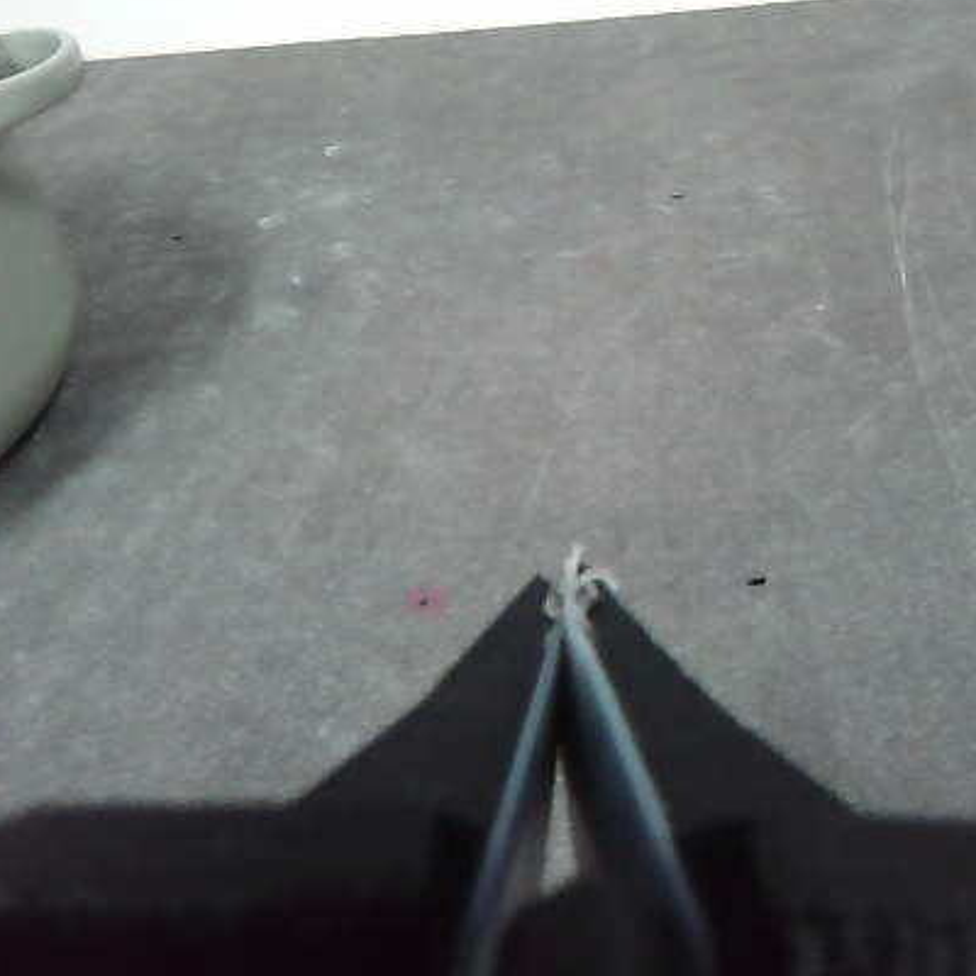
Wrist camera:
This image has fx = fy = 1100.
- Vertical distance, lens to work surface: 21.0 centimetres
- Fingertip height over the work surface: 11.4 centimetres
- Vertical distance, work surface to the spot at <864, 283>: 0.0 centimetres
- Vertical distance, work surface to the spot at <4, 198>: 8.4 centimetres
